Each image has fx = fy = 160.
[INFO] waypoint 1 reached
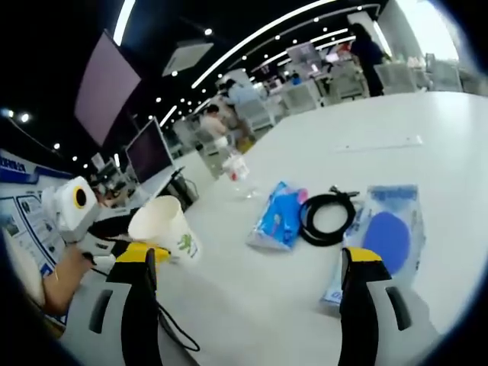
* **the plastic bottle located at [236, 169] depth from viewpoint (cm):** 40.3
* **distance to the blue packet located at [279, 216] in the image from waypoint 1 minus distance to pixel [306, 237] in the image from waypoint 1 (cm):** 4.2
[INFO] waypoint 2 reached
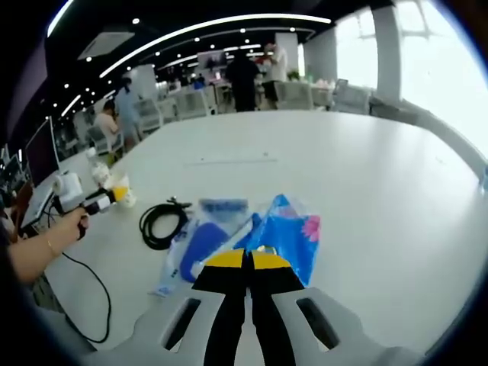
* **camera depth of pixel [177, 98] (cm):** 209.1
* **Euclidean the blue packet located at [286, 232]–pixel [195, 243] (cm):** 16.3
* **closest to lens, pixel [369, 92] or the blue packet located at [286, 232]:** blue packet located at [286, 232]
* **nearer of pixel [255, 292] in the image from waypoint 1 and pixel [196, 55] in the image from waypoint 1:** pixel [255, 292] in the image from waypoint 1
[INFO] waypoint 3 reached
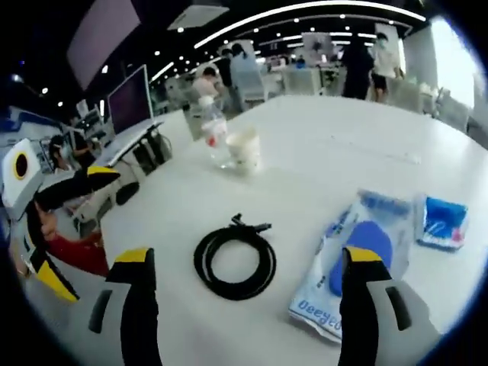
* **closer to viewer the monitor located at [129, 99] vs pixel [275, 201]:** pixel [275, 201]
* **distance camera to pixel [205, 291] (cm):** 16.9
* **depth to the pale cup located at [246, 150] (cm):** 30.8
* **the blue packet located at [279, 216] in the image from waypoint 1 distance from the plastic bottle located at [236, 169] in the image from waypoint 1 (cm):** 17.2
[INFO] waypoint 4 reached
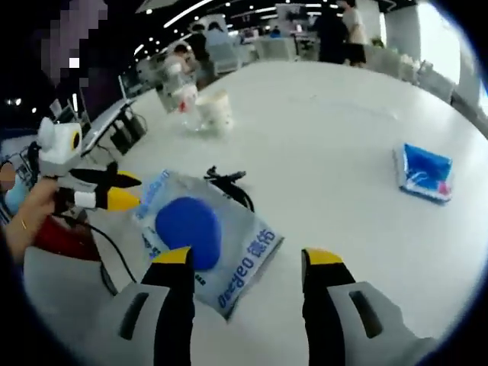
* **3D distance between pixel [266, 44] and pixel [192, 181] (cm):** 233.9
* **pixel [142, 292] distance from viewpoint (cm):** 5.1
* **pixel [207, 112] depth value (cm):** 29.1
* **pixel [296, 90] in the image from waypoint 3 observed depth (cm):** 200.0
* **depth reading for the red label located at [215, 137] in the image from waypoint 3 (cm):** 34.1
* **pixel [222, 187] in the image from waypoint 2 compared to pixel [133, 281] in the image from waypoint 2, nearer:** pixel [133, 281] in the image from waypoint 2
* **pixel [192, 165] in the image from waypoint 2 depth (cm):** 46.8
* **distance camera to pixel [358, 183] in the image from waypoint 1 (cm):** 27.1
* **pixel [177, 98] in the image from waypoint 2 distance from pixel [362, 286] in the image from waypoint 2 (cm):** 270.1
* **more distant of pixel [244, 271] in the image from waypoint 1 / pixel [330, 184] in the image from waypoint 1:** pixel [330, 184] in the image from waypoint 1
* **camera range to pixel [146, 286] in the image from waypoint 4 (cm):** 5.5
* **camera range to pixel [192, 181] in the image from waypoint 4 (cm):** 20.8
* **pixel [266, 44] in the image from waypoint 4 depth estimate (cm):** 161.6
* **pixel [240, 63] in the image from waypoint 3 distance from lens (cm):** 219.4
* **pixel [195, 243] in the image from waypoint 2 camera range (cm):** 23.9
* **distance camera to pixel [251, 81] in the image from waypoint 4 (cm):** 56.2
